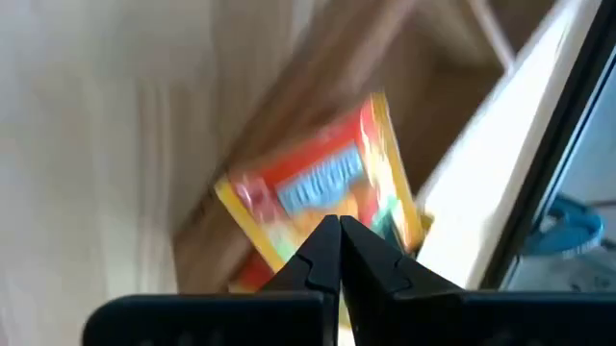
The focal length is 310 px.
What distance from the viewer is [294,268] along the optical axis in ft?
0.221

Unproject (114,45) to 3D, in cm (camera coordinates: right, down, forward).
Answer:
(-7.3, -4.7, 11.3)

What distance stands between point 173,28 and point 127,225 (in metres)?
0.088

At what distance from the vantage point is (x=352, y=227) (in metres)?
0.093

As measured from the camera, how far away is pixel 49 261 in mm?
133

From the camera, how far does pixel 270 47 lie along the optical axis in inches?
5.43

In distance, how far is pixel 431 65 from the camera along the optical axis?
17.6 cm

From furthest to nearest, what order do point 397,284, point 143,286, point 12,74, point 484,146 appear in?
point 484,146 → point 143,286 → point 12,74 → point 397,284

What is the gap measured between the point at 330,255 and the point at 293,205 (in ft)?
0.121

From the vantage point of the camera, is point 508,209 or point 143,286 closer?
point 143,286

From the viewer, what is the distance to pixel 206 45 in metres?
0.126

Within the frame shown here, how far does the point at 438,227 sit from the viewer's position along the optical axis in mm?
256

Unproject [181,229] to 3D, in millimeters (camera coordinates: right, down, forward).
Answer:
(-66, 28, 155)

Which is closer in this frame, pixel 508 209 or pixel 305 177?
pixel 305 177

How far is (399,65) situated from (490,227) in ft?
0.683

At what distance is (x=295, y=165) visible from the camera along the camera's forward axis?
10.8cm

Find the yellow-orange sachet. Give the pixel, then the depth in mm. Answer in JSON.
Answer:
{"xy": [322, 193], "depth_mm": 111}

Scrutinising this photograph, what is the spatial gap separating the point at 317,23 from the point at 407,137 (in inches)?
3.08
